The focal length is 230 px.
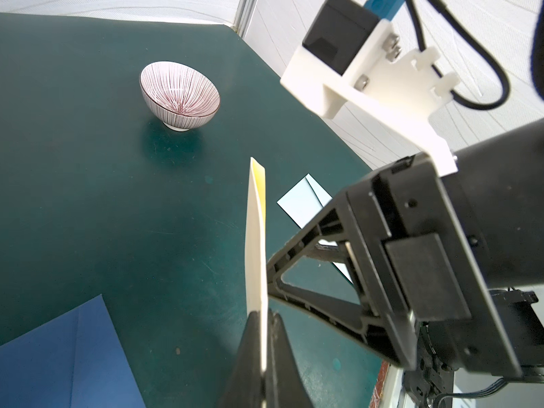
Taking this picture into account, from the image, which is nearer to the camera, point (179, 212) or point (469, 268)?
point (469, 268)

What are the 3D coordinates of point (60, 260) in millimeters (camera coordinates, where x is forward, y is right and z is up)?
(213, -200, -50)

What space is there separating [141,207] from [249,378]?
260 mm

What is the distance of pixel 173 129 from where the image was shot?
1.151ft

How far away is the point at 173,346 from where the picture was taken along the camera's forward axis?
8.72 inches

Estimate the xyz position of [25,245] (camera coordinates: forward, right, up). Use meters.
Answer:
(0.207, -0.228, -0.036)

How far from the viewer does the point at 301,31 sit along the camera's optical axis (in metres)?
0.58

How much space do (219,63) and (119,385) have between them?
548 millimetres

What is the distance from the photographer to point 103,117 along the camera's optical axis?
0.31 m

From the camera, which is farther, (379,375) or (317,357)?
(379,375)

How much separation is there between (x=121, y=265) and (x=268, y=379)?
9.01 inches

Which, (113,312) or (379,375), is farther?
(379,375)

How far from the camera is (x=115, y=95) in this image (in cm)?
33.7

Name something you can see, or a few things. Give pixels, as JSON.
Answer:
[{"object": "cream envelope", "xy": [256, 247]}]

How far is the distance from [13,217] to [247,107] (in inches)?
15.03

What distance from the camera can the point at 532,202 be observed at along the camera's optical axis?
0.07 meters

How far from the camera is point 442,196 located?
7.5 cm

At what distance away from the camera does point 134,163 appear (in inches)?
11.65
